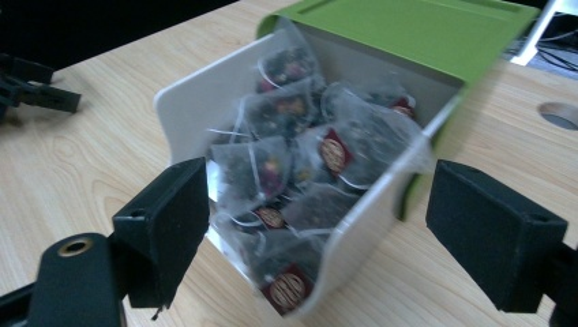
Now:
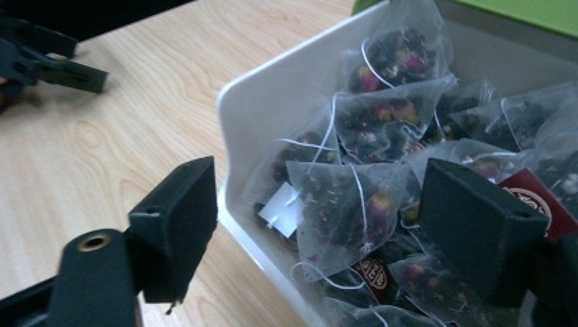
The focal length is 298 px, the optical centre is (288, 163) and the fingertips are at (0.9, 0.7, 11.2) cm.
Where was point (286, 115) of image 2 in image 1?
[213, 113]
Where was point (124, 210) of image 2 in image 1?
[96, 203]
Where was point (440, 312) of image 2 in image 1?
[305, 229]
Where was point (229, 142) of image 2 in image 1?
[168, 133]
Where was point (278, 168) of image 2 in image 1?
[207, 151]
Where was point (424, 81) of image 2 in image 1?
[299, 81]
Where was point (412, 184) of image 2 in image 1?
[299, 154]
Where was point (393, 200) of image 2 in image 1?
[280, 164]
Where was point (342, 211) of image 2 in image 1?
[245, 174]
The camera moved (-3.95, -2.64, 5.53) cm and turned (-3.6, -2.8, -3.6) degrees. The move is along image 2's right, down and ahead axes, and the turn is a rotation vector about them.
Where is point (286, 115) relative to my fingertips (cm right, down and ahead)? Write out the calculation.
In image 1: (213, 113)
Lens distortion: small
Without the rotation = (213, 113) rotated by (3.6, 2.8, 3.6) degrees = (231, 90)
Shift in x = 231 - 286 = -55 px
Pixels from centre = 231 - 288 = -57 px
Depth = (focal length * move right - pixels from centre * move ahead) / shift = (298 * (-3.95) - (-57) * 5.53) / (-55) = (-1177.1 - (-315.21)) / (-55) = -861.89 / (-55) = 15.7 cm
Right of the camera = (x - centre x) * depth / focal length = (286 - 288) * 15.7 / 298 = -0.1 cm
Down from the camera = (y - centre y) * depth / focal length = (115 - 163) * 15.7 / 298 = -2.5 cm
Offset = (right, down, depth) - fingertips = (-0.1, -2.5, 15.7) - (0.9, 0.7, 11.2) = (-1.0, -3.2, 4.5) cm
Between the fingers? no
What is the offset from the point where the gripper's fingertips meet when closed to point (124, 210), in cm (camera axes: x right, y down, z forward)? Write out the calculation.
In image 1: (96, 203)
Lens distortion: small
Without the rotation = (96, 203) rotated by (3.6, 2.8, 3.6) degrees = (115, 172)
Shift in y = 172 - 210 = -38 px
Pixels from centre = 172 - 163 = 9 px
Depth = (focal length * move down - pixels from centre * move ahead) / shift = (298 * (-2.64) - 9 * 5.53) / (-38) = (-786.72 - 49.77) / (-38) = -836.49 / (-38) = 22.0 cm
Right of the camera = (x - centre x) * depth / focal length = (124 - 288) * 22.0 / 298 = -12.1 cm
Down from the camera = (y - centre y) * depth / focal length = (210 - 163) * 22.0 / 298 = 3.5 cm
Offset = (right, down, depth) - fingertips = (-12.1, 3.5, 22.0) - (0.9, 0.7, 11.2) = (-13.0, 2.8, 10.8) cm
Between the fingers? no
